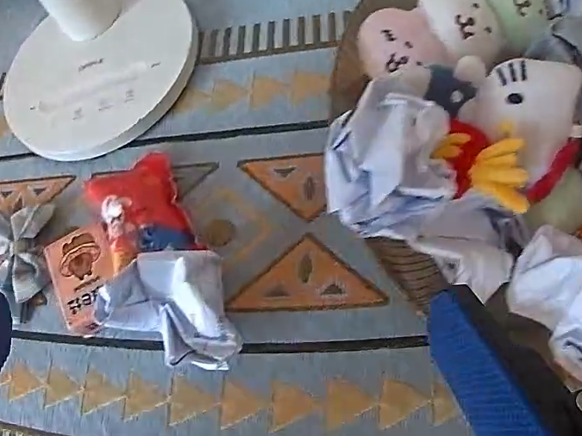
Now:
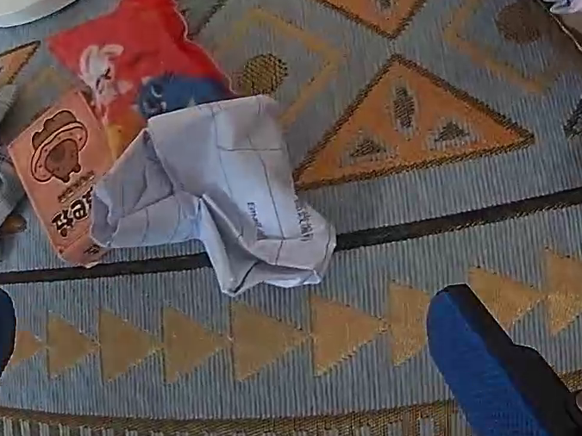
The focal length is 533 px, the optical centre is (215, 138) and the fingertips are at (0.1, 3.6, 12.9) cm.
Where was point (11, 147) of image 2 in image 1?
[47, 249]
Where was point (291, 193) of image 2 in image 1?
[218, 312]
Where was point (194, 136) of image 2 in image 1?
[164, 269]
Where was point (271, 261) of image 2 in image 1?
[200, 351]
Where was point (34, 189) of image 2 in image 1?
[59, 281]
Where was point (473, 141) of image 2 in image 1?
[347, 297]
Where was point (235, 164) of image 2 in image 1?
[186, 290]
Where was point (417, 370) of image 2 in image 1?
out of view
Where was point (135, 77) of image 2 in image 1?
[136, 223]
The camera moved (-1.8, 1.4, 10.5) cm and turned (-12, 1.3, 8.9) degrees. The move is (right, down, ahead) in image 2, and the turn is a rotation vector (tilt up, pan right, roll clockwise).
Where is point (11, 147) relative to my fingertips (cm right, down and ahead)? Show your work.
Same point in image 1: (47, 249)
Lens distortion: small
Corrected for the turn = (47, 249) rotated by (12, -1.3, -8.9) degrees = (49, 162)
Shift in x = 49 - 11 = 38 px
Pixels from centre = 49 - 215 = -166 px
Depth = (focal length · move right - pixels from centre · move ahead) / shift = (533 · (-1.8) - (-166) · 10.5) / 38 = (-959.4 - (-1743)) / 38 = 783.6 / 38 = 20.6 cm
Right of the camera ≈ -8.3 cm
Down from the camera ≈ 0.4 cm
From the fingertips = (right, down, depth) - fingertips = (-8.3, 0.4, 20.6) - (0.1, 3.6, 12.9) = (-8.4, -3.2, 7.7) cm
Between the fingers? no
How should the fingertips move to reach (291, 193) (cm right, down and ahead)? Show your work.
Same point in image 1: (218, 312)
Lens distortion: small
Corrected for the turn = (218, 312) rotated by (12, -1.3, -8.9) degrees = (223, 194)
Shift in x = 223 - 291 = -68 px
Pixels from centre = 223 - 215 = 8 px
Depth = (focal length · move right - pixels from centre · move ahead) / shift = (533 · (-1.8) - 8 · 10.5) / (-68) = (-959.4 - 84) / (-68) = -1043.4 / (-68) = 15.3 cm
Right of the camera = (x - centre x) · depth / focal length = (291 - 215) · 15.3 / 533 = 2.2 cm
Down from the camera = (y - centre y) · depth / focal length = (193 - 138) · 15.3 / 533 = 1.6 cm
From the fingertips = (right, down, depth) - fingertips = (2.2, 1.6, 15.3) - (0.1, 3.6, 12.9) = (2.1, -2.0, 2.4) cm
Between the fingers? no
